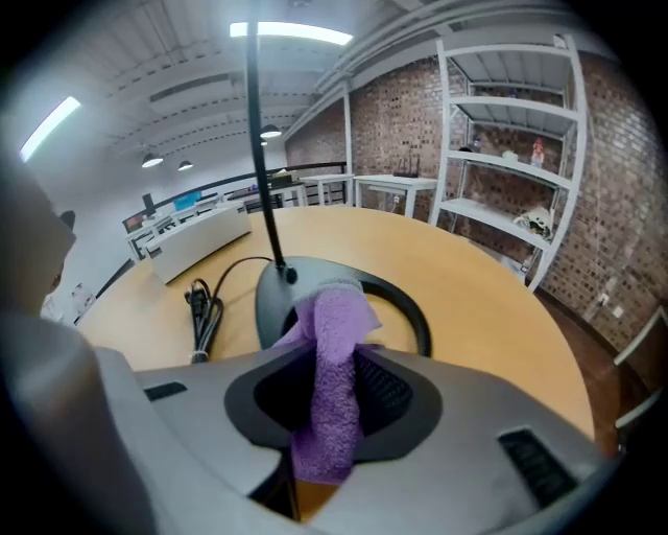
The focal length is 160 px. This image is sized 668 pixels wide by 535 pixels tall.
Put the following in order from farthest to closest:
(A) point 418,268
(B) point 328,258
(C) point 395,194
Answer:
(C) point 395,194 → (B) point 328,258 → (A) point 418,268

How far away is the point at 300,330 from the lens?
0.11 metres

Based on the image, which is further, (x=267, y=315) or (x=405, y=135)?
(x=405, y=135)

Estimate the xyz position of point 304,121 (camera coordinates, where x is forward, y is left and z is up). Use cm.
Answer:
(358.7, 87.1, 411.5)

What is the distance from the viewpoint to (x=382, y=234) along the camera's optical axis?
30.0cm

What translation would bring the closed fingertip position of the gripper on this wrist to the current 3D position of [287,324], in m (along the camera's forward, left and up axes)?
(0.024, 0.034, -0.002)

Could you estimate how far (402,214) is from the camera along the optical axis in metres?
2.17

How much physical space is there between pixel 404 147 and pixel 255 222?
2.26 meters

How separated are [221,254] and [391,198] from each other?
2.48 meters

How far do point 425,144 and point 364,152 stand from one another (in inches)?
46.46

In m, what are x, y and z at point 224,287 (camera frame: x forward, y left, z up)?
(0.198, 0.158, -0.036)

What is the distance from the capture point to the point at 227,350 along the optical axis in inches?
4.77

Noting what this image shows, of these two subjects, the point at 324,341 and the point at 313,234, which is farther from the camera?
the point at 313,234

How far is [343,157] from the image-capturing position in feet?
9.63

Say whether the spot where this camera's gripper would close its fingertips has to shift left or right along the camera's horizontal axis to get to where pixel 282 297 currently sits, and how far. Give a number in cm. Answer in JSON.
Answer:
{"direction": "left", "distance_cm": 4.6}

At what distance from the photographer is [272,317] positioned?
135 millimetres

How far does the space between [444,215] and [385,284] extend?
1952mm

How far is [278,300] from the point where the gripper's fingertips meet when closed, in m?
0.07

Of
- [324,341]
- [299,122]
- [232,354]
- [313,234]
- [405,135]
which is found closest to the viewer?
[324,341]

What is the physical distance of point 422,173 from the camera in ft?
5.53

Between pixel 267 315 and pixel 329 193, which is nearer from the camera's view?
pixel 267 315

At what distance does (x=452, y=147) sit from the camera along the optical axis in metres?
1.21

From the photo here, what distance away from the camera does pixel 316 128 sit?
3.33 meters

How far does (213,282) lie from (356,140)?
3213 mm

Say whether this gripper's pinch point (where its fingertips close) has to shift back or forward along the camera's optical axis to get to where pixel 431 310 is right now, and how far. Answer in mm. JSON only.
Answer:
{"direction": "forward", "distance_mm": 34}

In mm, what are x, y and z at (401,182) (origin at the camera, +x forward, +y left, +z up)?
(1204, -581, 698)

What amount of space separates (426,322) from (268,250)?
0.27 m
